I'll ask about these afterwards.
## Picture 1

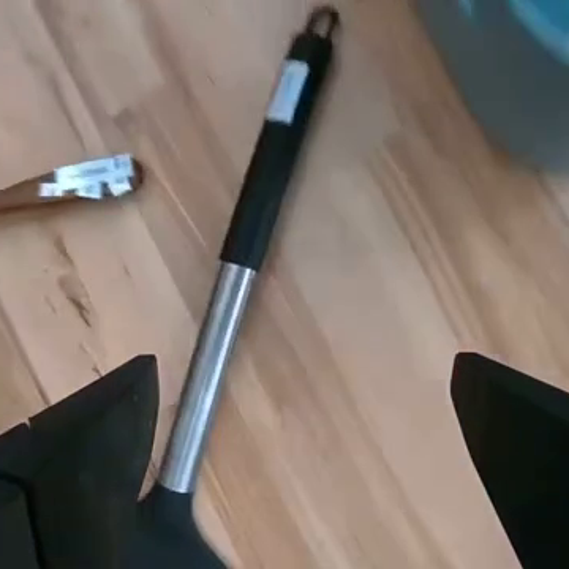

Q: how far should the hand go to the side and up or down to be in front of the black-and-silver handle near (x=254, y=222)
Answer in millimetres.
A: left 15 millimetres / up 3 millimetres
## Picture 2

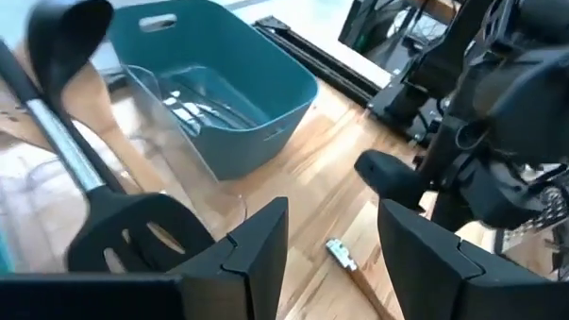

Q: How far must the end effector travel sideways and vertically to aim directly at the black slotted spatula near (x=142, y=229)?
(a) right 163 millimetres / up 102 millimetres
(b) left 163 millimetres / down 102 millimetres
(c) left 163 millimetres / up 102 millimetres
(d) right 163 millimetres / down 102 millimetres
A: (b) left 163 millimetres / down 102 millimetres
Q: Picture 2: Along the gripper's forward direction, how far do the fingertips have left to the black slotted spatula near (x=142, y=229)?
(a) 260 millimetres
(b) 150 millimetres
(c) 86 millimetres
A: (b) 150 millimetres
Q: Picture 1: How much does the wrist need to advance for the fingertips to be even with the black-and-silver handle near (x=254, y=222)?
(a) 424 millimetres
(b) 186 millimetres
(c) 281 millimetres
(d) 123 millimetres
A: (d) 123 millimetres
